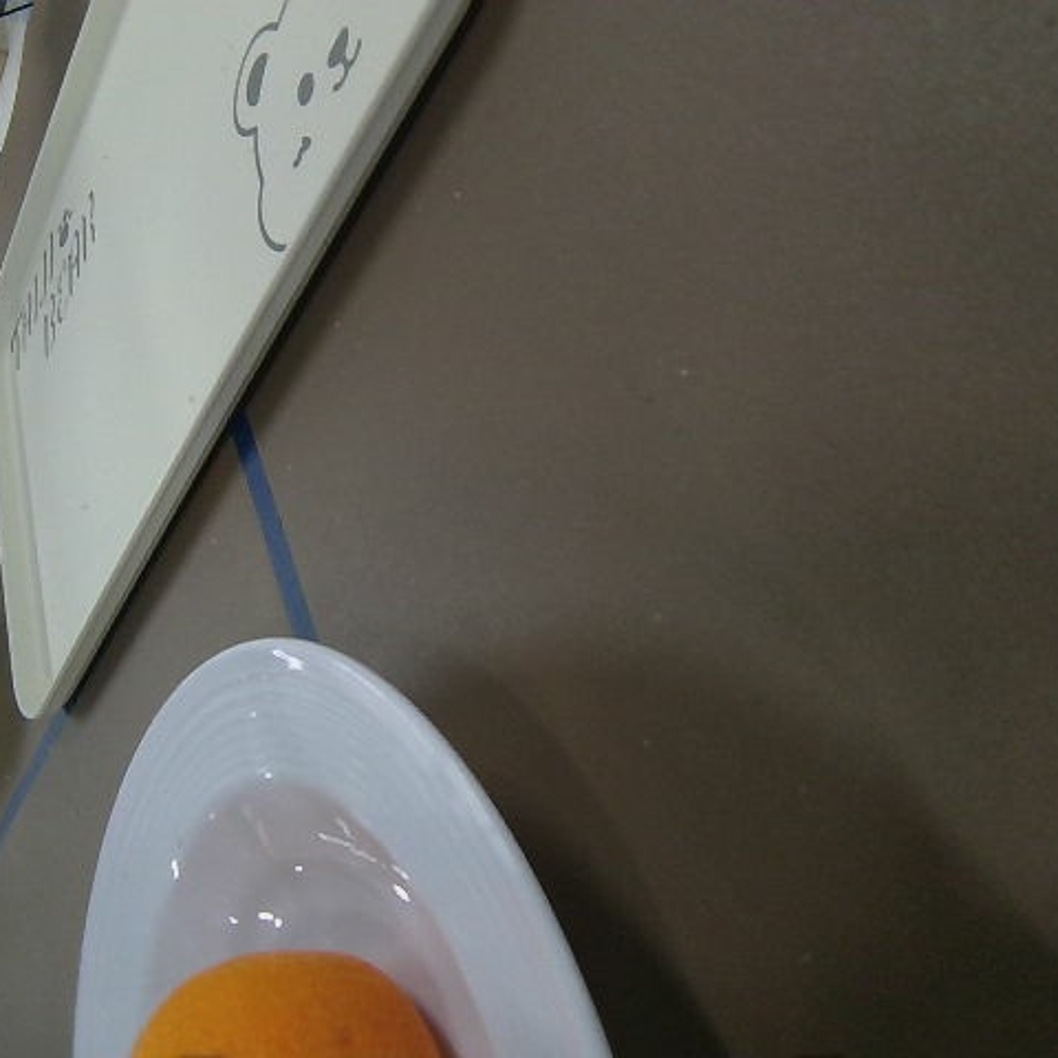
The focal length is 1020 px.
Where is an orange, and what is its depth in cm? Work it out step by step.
Location: (270, 1003)
Endpoints: (162, 1005), (415, 1005)
Span in pixels = 415 - 162 = 253 px
Actual span ~ 5.1 cm
Depth = focal length * actual span / span in pixels = 1020 * 5.1 / 253 = 20.6 cm
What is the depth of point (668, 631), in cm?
17.7
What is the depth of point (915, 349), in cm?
14.6
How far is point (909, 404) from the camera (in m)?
0.146
